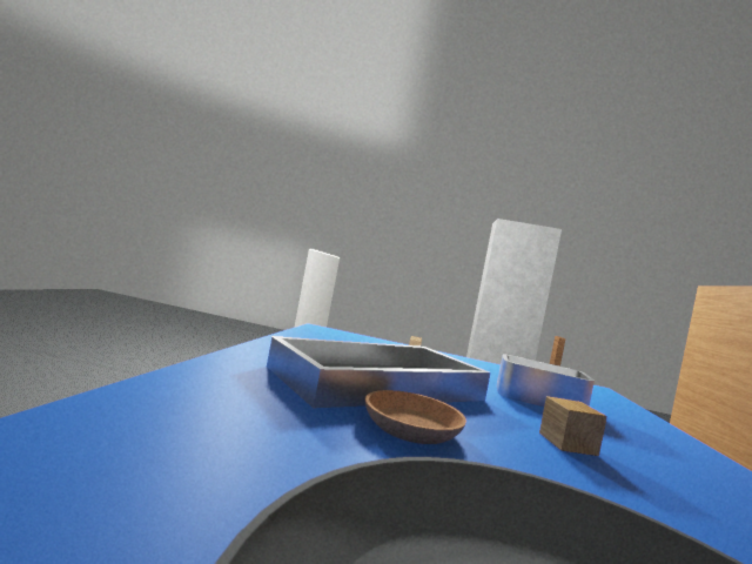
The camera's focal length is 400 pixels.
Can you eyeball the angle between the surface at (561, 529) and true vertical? 63°.
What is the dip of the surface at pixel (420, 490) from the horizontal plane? 33°.
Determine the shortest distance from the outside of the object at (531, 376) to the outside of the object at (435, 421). 19 centimeters.
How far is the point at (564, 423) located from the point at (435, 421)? 13 centimeters.
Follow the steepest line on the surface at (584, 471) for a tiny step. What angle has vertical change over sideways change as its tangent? 0°.
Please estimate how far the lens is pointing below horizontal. 1°.
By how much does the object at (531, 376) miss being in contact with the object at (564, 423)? 11 centimeters.
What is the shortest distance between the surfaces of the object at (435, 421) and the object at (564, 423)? 10 centimeters.
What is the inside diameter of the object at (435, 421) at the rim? 9 centimeters.
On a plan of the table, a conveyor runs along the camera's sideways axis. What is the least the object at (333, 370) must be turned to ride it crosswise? 55°.
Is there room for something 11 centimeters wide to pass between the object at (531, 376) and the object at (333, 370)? No.
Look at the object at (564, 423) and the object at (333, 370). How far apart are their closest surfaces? 9 centimeters.
